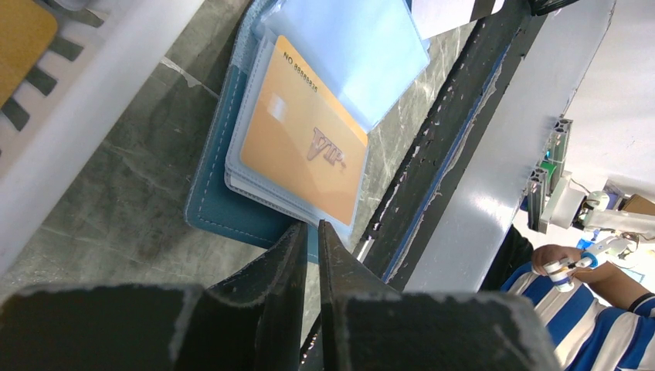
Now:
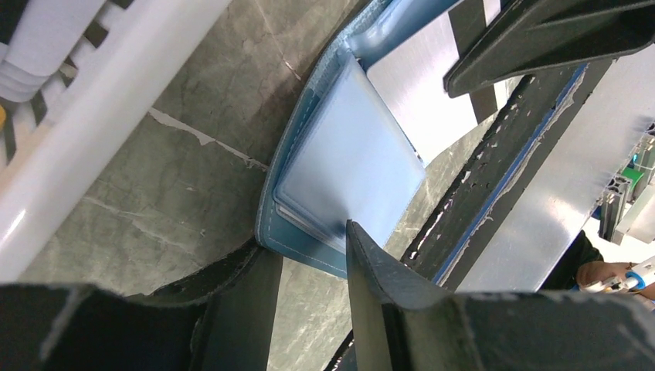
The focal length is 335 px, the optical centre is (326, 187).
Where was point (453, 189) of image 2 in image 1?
[406, 163]
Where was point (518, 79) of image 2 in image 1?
[451, 63]
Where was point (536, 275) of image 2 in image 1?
[482, 260]
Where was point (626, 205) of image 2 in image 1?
[546, 198]
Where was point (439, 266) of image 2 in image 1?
[399, 240]
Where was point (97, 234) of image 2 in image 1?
[88, 168]
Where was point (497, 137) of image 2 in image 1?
[439, 116]
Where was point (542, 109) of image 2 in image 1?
[472, 94]
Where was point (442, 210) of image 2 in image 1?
[398, 182]
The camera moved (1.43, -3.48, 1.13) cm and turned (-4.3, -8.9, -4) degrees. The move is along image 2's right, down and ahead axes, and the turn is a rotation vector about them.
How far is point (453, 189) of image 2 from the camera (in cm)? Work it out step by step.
Same point in image 1: (406, 163)
Lens distortion: small
Without the rotation = (406, 163) rotated by (4.3, 8.9, 4) degrees = (467, 143)
Shift in y = 143 − 189 = -46 px
Pixels from centre = 143 − 187 = -44 px
Depth = (focal length × move down − pixels from centre × move ahead) / shift = (335 × (-3.48) − (-44) × 1.13) / (-46) = (-1165.8 − (-49.72)) / (-46) = -1116.08 / (-46) = 24.3 cm
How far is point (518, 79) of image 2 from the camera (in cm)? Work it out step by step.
Same point in image 1: (451, 63)
Lens distortion: small
Without the rotation = (451, 63) rotated by (4.3, 8.9, 4) degrees = (530, 34)
Shift in y = 34 − 79 = -45 px
Pixels from centre = 34 − 187 = -153 px
Depth = (focal length × move down − pixels from centre × move ahead) / shift = (335 × (-3.48) − (-153) × 1.13) / (-45) = (-1165.8 − (-172.89)) / (-45) = -992.91 / (-45) = 22.1 cm
